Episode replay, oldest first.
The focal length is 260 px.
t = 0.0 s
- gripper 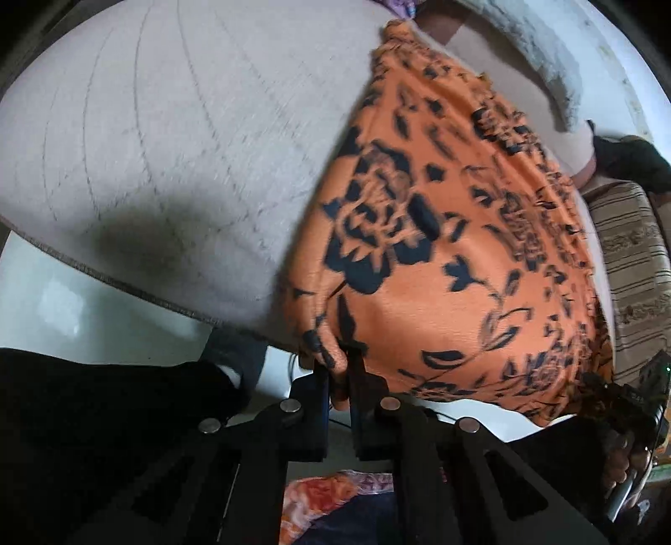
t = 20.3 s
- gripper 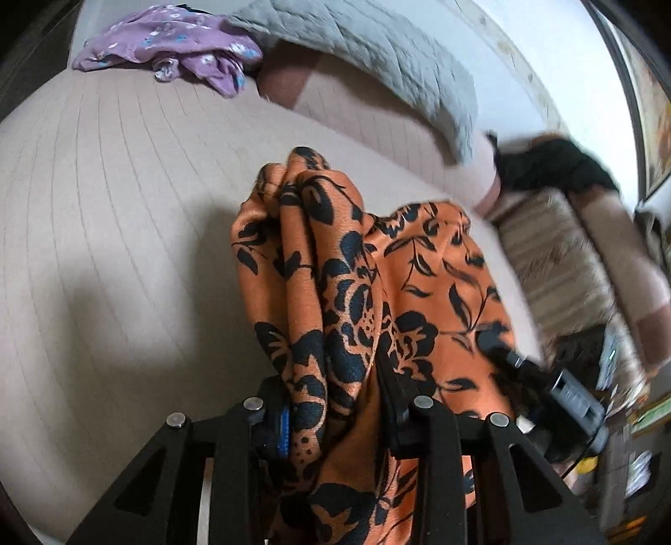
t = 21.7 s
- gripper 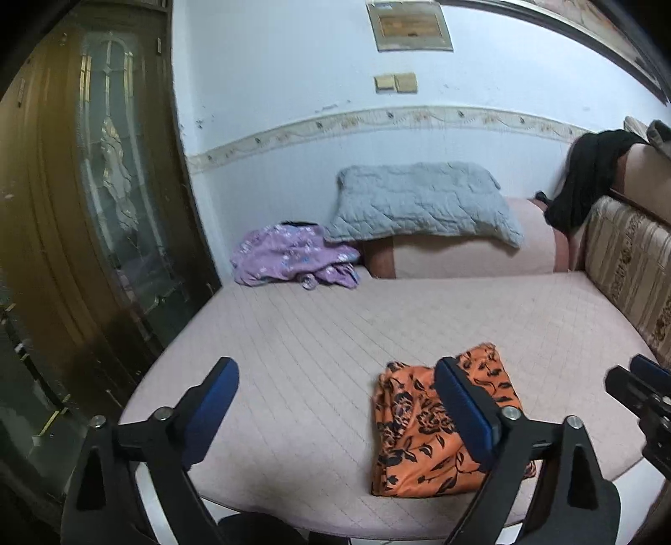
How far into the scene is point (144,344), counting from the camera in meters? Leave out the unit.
0.856
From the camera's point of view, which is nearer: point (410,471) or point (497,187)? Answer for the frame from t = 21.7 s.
point (410,471)
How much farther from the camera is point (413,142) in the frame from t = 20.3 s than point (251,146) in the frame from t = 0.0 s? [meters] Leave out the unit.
0.411
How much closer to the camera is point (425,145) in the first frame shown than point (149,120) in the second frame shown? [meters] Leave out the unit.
0.053
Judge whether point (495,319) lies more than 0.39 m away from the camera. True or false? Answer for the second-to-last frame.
false
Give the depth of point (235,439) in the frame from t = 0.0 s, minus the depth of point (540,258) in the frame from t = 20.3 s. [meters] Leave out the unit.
-0.574
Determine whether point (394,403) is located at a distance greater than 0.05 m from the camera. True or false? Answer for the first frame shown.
true
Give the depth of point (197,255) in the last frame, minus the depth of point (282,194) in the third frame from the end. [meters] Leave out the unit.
1.066
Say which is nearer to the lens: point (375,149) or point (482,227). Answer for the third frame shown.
point (482,227)
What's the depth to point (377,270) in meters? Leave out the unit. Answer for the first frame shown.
0.124
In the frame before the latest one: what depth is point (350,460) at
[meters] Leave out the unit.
0.073
